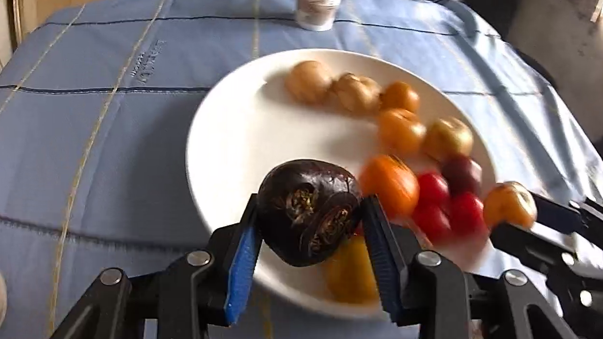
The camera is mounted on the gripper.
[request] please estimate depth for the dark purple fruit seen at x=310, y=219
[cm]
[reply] ~9.9 centimeters
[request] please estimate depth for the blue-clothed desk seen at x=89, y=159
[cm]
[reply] ~20.8 centimeters
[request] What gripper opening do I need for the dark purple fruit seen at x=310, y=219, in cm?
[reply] ~3.7 centimeters
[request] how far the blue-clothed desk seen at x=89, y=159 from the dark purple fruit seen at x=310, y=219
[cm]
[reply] ~22.4 centimeters
